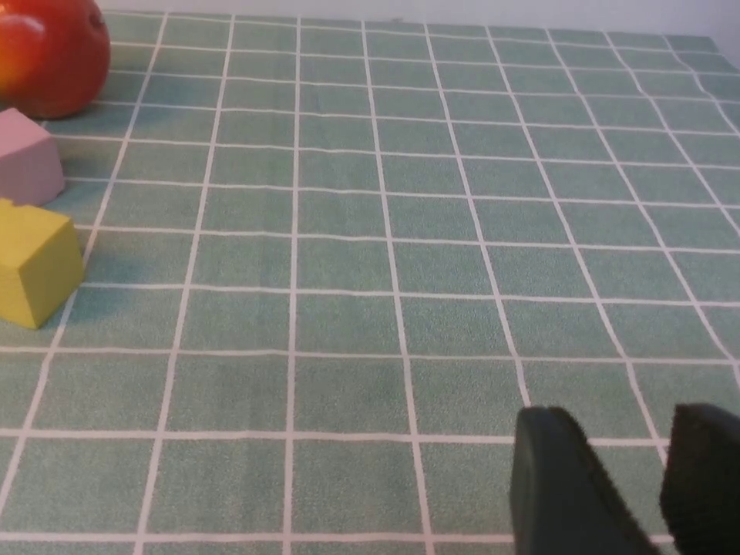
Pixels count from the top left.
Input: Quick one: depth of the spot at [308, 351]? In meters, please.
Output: 0.292 m
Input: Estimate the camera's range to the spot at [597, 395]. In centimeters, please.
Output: 29.1 cm
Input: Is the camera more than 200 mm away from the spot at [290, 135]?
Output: yep
